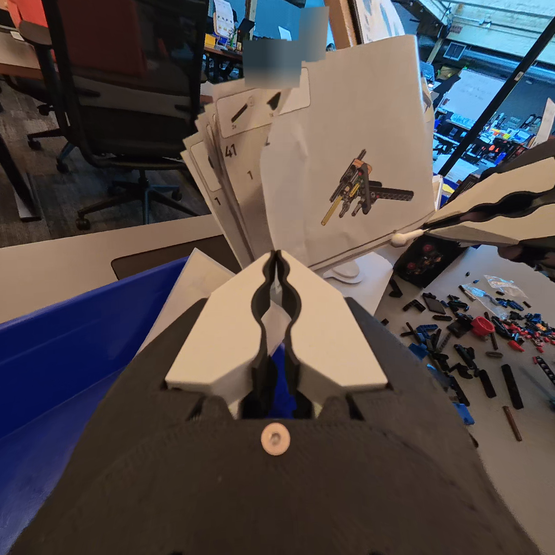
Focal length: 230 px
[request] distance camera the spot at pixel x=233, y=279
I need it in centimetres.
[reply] I'd say 10.6 centimetres.
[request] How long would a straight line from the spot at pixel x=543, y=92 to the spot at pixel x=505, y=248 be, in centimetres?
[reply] Around 711.0 centimetres.
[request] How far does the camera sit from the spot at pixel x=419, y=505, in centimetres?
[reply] Its depth is about 4.1 centimetres.
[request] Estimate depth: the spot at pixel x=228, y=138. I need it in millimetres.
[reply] The depth is 143 millimetres.
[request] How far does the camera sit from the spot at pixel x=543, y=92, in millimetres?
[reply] Its depth is about 4306 millimetres.
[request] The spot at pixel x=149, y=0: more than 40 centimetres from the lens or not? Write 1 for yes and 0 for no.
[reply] 1
